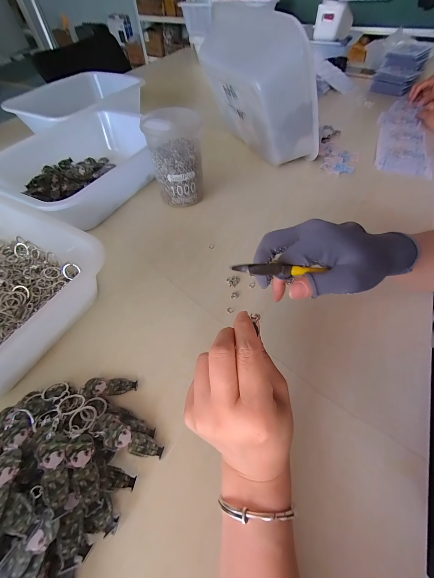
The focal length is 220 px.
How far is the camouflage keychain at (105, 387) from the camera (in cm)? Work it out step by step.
Edge pixels: (81, 388), (138, 385)
Real size ≈ 6.6 cm
Size in pixels = √((138 - 81)² + (388 - 385)²) = 57 px
Depth = focal length × real size / size in pixels = 220 × 6.6 / 57 = 25.5 cm
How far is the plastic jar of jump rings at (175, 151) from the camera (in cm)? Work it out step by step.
Edge pixels: (169, 107), (173, 206)
Real size ≈ 18.2 cm
Size in pixels = √((173 - 169)² + (206 - 107)²) = 99 px
Depth = focal length × real size / size in pixels = 220 × 18.2 / 99 = 40.4 cm
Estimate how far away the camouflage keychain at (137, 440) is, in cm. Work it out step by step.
Edge pixels: (103, 433), (163, 449)
Real size ≈ 6.2 cm
Size in pixels = √((163 - 103)² + (449 - 433)²) = 62 px
Depth = focal length × real size / size in pixels = 220 × 6.2 / 62 = 22.0 cm
